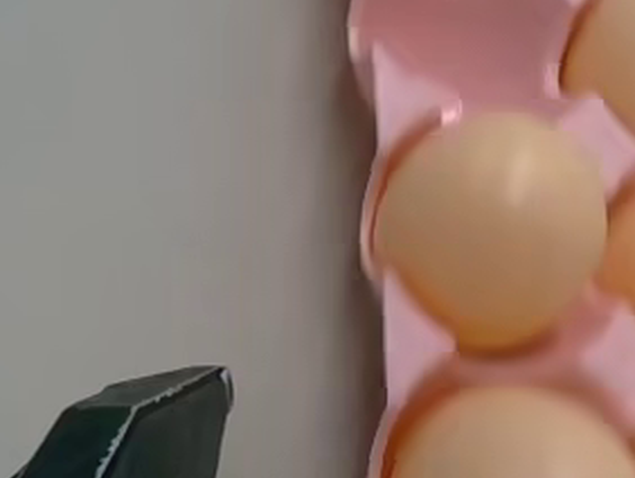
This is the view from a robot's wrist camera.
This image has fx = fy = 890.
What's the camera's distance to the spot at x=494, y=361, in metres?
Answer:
It's 0.147 metres away.
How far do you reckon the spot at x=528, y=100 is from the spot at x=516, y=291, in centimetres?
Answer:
Just about 5.8 centimetres.
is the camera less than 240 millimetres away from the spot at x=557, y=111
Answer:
Yep.
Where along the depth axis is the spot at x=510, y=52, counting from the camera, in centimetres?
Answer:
The spot at x=510, y=52 sits about 19.1 centimetres away.
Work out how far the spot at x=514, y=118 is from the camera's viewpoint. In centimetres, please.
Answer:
I'd estimate 14.9 centimetres.
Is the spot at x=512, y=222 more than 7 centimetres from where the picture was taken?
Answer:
Yep.
